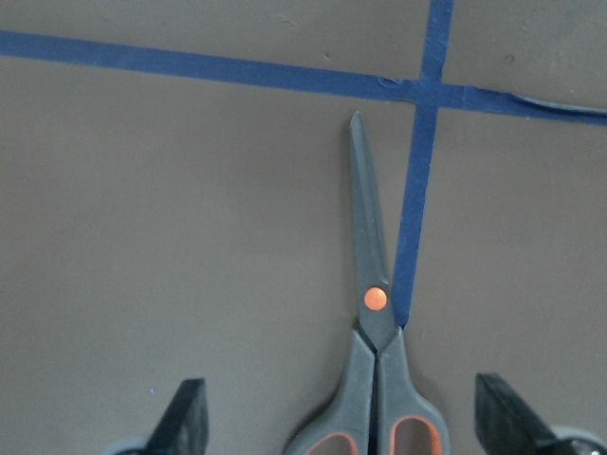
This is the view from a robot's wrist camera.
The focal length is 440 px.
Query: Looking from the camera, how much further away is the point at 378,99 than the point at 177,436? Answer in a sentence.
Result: Compared with the point at 177,436, the point at 378,99 is farther from the lens by 0.076 m.
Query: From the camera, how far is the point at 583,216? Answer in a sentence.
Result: The point at 583,216 is at a depth of 0.199 m.
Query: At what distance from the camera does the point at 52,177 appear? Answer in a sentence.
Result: From the lens, the point at 52,177 is about 0.190 m away.
